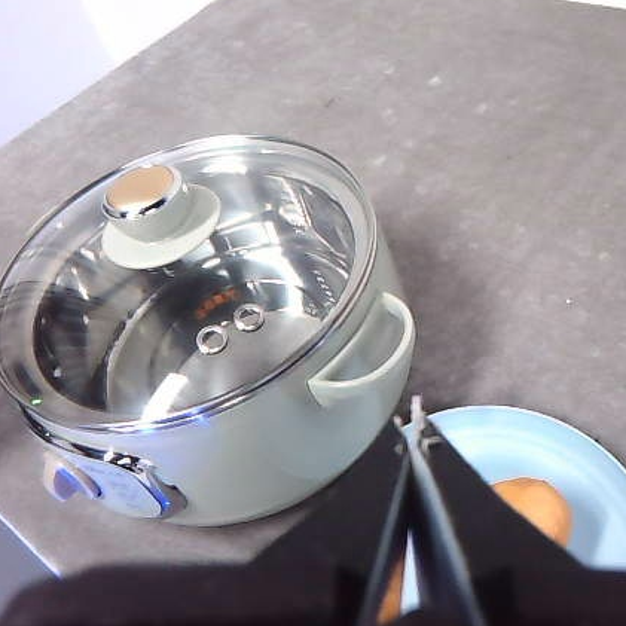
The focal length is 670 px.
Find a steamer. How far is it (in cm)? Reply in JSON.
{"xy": [244, 428], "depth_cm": 35.2}
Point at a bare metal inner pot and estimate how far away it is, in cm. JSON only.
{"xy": [149, 326], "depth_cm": 50.0}
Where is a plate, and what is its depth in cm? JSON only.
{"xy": [601, 489], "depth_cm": 40.6}
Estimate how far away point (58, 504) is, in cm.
47.4
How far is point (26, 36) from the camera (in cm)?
136.2
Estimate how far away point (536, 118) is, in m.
0.670
